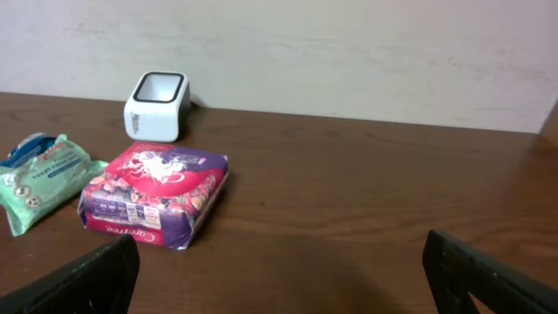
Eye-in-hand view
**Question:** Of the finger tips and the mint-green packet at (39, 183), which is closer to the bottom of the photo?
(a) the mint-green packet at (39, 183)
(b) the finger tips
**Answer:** (b)

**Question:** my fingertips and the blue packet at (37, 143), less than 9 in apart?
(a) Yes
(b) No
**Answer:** (b)

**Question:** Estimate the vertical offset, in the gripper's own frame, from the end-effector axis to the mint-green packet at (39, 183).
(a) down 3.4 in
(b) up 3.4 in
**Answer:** (a)

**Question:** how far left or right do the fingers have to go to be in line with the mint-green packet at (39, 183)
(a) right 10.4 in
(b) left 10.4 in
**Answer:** (b)

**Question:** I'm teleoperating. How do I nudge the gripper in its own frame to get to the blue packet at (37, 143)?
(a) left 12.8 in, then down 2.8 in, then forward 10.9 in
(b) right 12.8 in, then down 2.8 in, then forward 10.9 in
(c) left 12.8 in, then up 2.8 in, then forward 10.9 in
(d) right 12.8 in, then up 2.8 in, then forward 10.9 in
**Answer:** (a)

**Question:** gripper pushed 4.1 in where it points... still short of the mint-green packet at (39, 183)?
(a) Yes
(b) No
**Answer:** (a)

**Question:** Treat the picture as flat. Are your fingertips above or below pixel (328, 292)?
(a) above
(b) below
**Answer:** (a)

